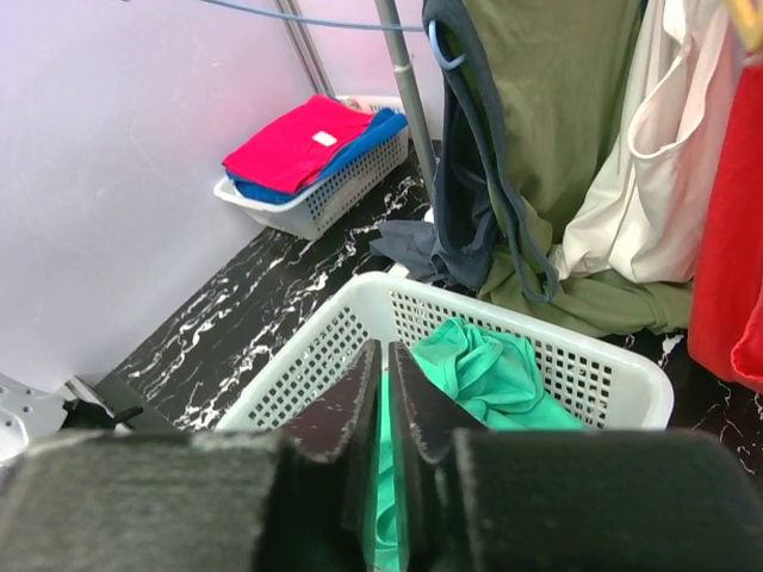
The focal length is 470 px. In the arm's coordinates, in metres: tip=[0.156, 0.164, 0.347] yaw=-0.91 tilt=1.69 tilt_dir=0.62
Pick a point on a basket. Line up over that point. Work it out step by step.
Basket: pixel (605, 384)
Going straight down, the gripper lands: below the picture
Gap right in the picture ~ 0.105 m
Gap up in the picture ~ 0.139 m
Picture right, in the arm's axes = (cos(yaw), sin(yaw)) = (cos(-0.91), sin(-0.91)) = (0.614, -0.790)
Picture up, in the arm's axes = (-sin(yaw), cos(yaw)) = (0.790, 0.614)
Move = gap right * picture right + gap up * picture up = 0.105 * (0.614, -0.790) + 0.139 * (0.790, 0.614) = (0.174, 0.002) m
Goal = tip + move = (0.156, 0.164) + (0.174, 0.002) = (0.330, 0.166) m
Distance to move = sqrt(0.174**2 + 0.002**2) = 0.174 m
Lined up already (within 0.02 m)? 0.174 >= 0.02, so no
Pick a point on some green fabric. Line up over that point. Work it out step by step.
Green fabric: pixel (483, 368)
Going straight down, the gripper lands: below the picture
Gap right in the picture ~ 0.011 m
Gap up in the picture ~ 0.146 m
Picture right, in the arm's axes = (cos(yaw), sin(yaw)) = (cos(-0.91), sin(-0.91)) = (0.614, -0.790)
Picture up, in the arm's axes = (-sin(yaw), cos(yaw)) = (0.790, 0.614)
Move = gap right * picture right + gap up * picture up = 0.011 * (0.614, -0.790) + 0.146 * (0.790, 0.614) = (0.122, 0.081) m
Goal = tip + move = (0.156, 0.164) + (0.122, 0.081) = (0.278, 0.245) m
Distance to move = sqrt(0.122**2 + 0.081**2) = 0.146 m
Lined up already (within 0.02 m)? 0.146 >= 0.02, so no
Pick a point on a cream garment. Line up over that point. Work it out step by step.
Cream garment: pixel (661, 201)
Going straight down, the gripper lands: below the picture
Gap right in the picture ~ 0.176 m
Gap up in the picture ~ 0.212 m
Picture right, in the arm's axes = (cos(yaw), sin(yaw)) = (cos(-0.91), sin(-0.91)) = (0.614, -0.790)
Picture up, in the arm's axes = (-sin(yaw), cos(yaw)) = (0.790, 0.614)
Move = gap right * picture right + gap up * picture up = 0.176 * (0.614, -0.790) + 0.212 * (0.790, 0.614) = (0.276, -0.009) m
Goal = tip + move = (0.156, 0.164) + (0.276, -0.009) = (0.432, 0.155) m
Distance to move = sqrt(0.276**2 + (-0.009)**2) = 0.276 m
Lined up already (within 0.02 m)? 0.276 >= 0.02, so no
